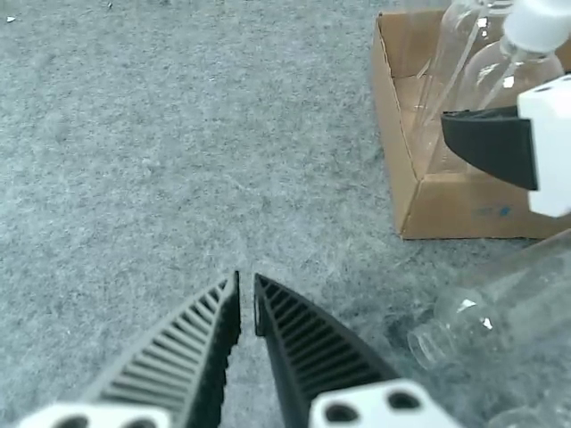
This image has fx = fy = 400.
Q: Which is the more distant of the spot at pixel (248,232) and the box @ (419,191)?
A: the spot at pixel (248,232)
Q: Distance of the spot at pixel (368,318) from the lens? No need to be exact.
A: 21 centimetres
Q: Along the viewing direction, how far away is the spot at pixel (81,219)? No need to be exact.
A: 26 centimetres
